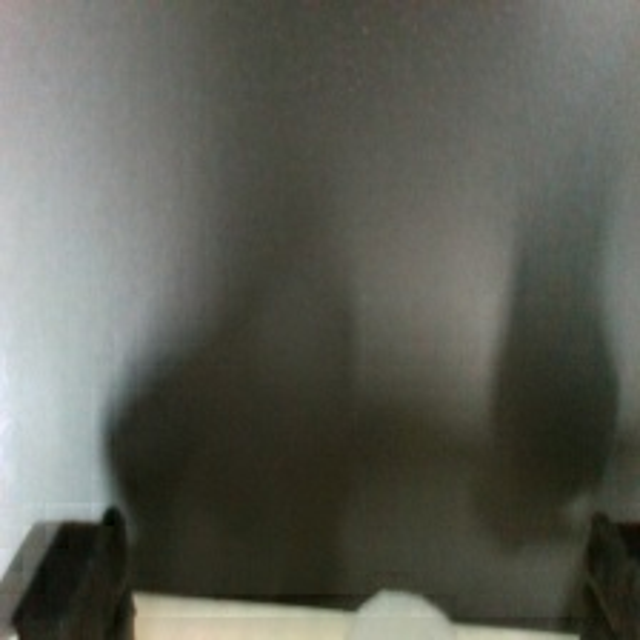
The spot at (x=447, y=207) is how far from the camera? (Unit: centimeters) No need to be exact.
7 centimeters
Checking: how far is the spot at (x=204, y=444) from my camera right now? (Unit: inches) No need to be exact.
3 inches
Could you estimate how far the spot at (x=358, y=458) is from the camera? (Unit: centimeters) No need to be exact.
9 centimeters
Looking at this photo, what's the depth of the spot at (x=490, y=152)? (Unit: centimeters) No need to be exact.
7 centimeters
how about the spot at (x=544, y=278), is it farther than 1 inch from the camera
yes
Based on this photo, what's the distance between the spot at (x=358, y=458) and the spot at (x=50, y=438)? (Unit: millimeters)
57 millimeters
